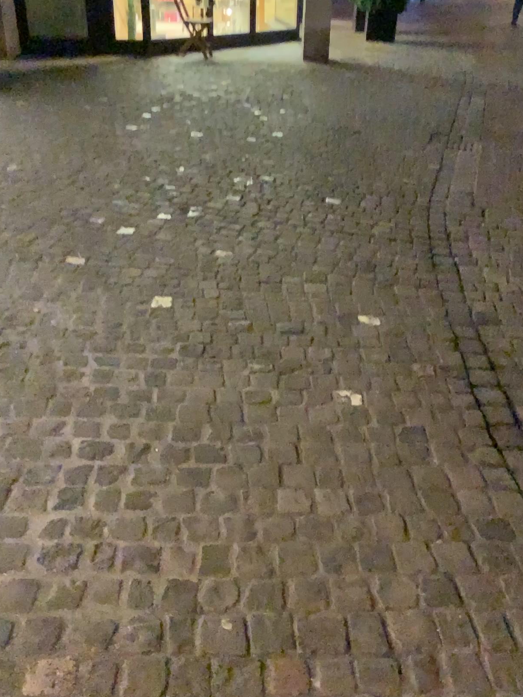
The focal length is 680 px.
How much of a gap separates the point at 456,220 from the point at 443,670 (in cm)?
299

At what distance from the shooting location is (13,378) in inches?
89.7

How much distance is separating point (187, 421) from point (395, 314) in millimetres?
1136

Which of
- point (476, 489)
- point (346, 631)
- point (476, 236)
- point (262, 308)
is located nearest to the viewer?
point (346, 631)

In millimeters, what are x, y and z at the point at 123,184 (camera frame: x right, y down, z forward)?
(-842, -998, 4169)

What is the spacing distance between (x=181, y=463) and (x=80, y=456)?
284 mm

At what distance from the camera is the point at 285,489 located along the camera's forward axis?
6.24 ft

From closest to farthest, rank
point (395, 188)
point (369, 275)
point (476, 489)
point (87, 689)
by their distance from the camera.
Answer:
1. point (87, 689)
2. point (476, 489)
3. point (369, 275)
4. point (395, 188)

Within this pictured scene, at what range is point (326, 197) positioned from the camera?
419 cm

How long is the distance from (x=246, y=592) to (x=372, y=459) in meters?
0.62

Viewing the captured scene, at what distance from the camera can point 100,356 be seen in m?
2.43

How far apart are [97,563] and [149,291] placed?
4.89 ft

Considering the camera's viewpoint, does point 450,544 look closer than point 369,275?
Yes

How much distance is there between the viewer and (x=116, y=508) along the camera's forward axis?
1792 millimetres

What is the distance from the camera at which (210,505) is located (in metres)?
1.83

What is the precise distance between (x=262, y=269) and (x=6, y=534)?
184cm

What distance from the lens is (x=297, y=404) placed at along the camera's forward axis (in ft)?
7.41

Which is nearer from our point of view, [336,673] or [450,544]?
[336,673]

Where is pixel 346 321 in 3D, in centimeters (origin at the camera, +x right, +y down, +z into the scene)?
(35, -11, 280)

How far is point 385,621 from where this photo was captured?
60.5 inches

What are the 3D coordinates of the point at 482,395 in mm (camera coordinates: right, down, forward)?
(765, 162, 2354)

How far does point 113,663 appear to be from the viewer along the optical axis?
1408mm

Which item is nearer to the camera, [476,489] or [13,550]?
[13,550]
